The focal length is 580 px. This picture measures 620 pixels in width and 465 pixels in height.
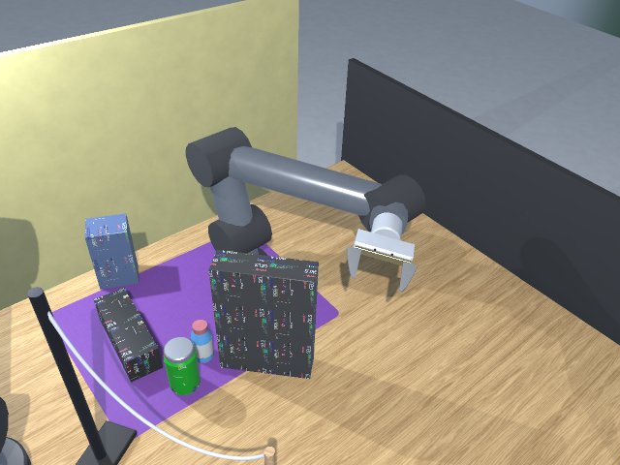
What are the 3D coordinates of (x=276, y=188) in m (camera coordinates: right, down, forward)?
(-0.071, -0.095, 1.247)

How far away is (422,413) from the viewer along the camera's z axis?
1.152 meters

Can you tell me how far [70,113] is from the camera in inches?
58.16

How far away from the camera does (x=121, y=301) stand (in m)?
1.273

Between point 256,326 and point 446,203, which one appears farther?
point 446,203

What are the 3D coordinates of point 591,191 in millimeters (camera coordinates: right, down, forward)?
(597, -87, 1197)

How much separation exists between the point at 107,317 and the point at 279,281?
1.420ft

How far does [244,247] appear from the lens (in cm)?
132.3

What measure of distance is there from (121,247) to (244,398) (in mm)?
447

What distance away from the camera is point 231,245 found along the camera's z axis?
130.2 cm

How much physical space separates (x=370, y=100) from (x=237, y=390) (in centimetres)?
88.7

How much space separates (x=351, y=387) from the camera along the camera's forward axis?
1.194 m

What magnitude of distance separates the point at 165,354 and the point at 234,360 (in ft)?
0.513

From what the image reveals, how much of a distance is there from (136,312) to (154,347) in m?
0.108

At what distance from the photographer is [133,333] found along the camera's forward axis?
120.7 centimetres

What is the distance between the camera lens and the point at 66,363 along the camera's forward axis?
87.8 cm

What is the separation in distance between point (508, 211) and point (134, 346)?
91.0 centimetres

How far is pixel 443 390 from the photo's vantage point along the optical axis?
3.912 ft

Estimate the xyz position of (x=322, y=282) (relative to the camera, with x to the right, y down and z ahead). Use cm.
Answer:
(3.0, 12.3, 142.6)
